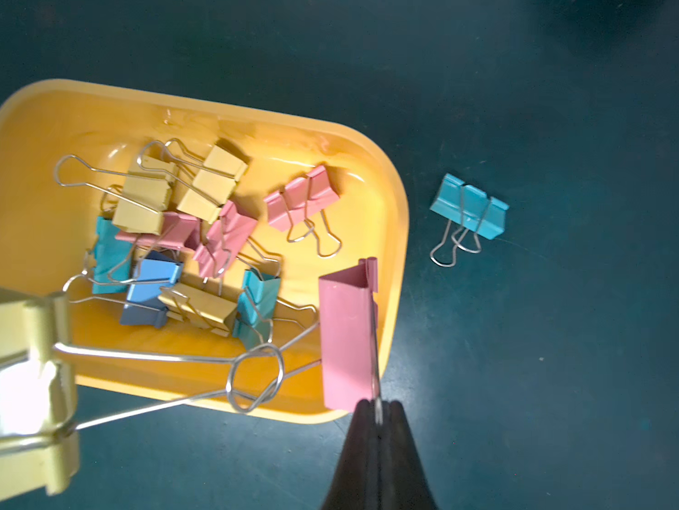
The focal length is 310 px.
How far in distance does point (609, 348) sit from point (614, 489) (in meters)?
0.11

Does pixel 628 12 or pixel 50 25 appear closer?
pixel 628 12

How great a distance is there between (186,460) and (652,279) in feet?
1.32

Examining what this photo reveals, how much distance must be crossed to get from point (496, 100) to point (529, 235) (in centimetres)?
9.8

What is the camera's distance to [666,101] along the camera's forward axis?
198 millimetres

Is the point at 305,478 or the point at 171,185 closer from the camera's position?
the point at 171,185

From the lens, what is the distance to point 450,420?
0.814ft

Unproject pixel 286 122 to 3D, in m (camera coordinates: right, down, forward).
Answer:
(-0.029, -0.071, 0.178)

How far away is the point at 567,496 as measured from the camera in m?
0.24

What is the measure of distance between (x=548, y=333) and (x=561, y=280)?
40 millimetres

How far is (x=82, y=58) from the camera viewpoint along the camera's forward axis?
0.842 feet

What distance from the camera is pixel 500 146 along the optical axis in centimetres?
21.9

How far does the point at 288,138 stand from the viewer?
20.6 centimetres

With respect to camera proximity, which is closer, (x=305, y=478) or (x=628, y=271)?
(x=628, y=271)

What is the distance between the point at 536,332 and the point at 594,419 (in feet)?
0.28

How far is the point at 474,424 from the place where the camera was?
24.6 cm

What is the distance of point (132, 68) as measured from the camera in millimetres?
252

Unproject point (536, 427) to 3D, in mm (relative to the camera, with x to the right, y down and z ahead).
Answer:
(161, 131, 239)

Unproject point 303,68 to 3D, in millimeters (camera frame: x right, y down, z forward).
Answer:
(-26, -132, 233)

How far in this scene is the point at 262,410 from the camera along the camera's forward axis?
20.0cm

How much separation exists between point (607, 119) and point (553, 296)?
0.13 meters
